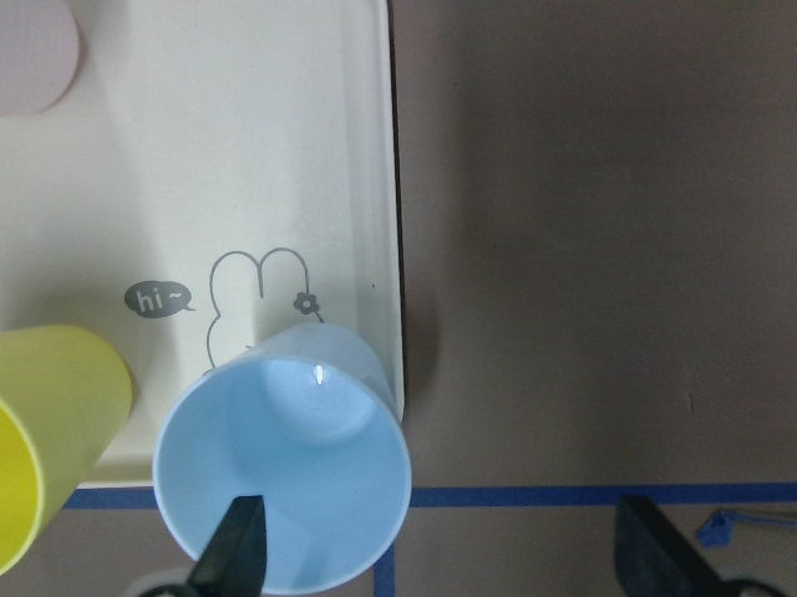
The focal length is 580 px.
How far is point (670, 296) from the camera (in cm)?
24.7
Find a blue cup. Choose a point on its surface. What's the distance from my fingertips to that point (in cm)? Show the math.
Where the fingertips would meet: at (446, 507), depth ≈ 16.0 cm
Blue cup: at (292, 423), depth ≈ 24.4 cm
Forward = object depth - fingertip depth = 24.4 - 16.0 = 8.4 cm
Right of the fingertips ≈ -5.9 cm
Down from the fingertips ≈ -0.5 cm
Distance = sqrt(forward^2 + right^2 + down^2) = sqrt(8.4^2 + (-5.9)^2 + (-0.5)^2) = 10.3 cm
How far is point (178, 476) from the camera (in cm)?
17.9
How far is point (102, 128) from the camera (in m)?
0.230
